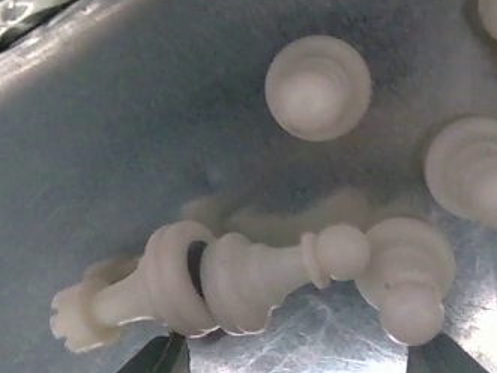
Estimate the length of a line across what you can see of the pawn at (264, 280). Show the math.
Real size ≈ 2.4 cm
Endpoints: (202, 286), (359, 273)
Apparent size = √((359 − 202)² + (286 − 273)²) = 158 px
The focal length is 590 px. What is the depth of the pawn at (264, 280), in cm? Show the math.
Distance = focal length × real size ÷ apparent size = 590 × 2.4 ÷ 158 = 9.0 cm
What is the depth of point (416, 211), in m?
0.096
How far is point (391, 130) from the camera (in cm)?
9.5
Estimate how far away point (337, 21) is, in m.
0.094
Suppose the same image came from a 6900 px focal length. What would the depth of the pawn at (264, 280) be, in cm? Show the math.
Distance = focal length × real size ÷ apparent size = 6900 × 2.4 ÷ 158 = 104.8 cm
